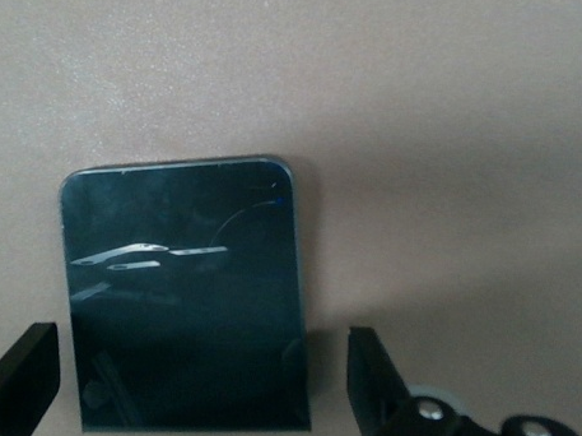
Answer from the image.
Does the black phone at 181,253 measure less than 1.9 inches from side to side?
No.
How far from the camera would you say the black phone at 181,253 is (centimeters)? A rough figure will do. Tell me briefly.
From the lens, the black phone at 181,253 is about 15 centimeters away.
